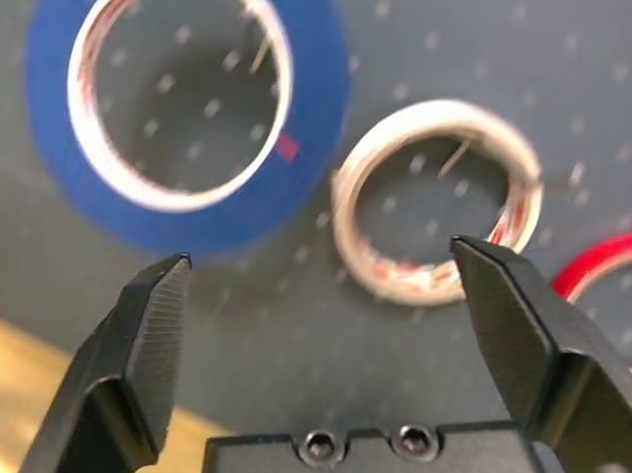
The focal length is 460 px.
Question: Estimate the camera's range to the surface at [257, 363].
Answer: The surface at [257, 363] sits about 356 mm away.

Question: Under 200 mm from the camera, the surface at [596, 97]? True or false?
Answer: False

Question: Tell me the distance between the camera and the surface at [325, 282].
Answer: It's 316 mm away.

